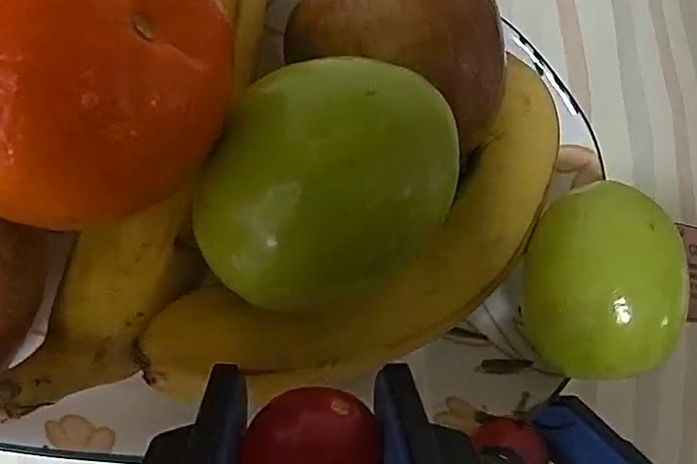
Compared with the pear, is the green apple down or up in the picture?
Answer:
down
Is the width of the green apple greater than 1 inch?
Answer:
Yes
